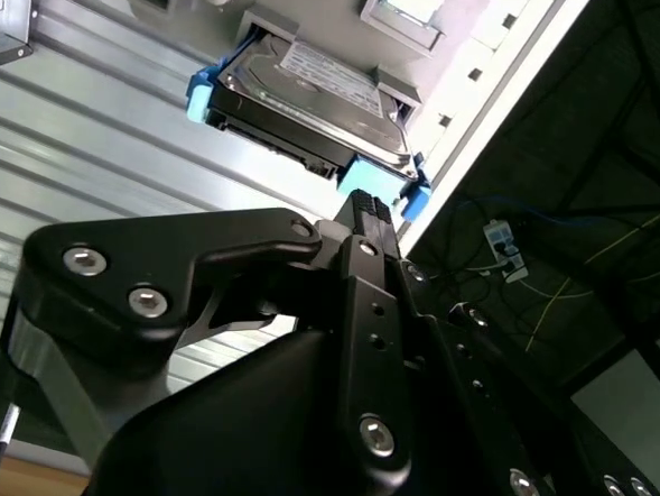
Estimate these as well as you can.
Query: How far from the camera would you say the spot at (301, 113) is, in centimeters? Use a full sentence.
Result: In this image, the depth of the spot at (301, 113) is roughly 19.5 cm.
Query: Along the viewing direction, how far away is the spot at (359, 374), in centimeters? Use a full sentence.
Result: Measured from the camera, the spot at (359, 374) is 7.4 cm away.
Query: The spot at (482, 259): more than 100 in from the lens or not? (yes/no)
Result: no
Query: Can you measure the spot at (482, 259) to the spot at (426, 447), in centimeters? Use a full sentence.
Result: The actual distance between the spot at (482, 259) and the spot at (426, 447) is close to 142.8 cm.
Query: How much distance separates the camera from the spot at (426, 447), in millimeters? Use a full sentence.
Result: The estimated depth of the spot at (426, 447) from the camera is 76 mm.
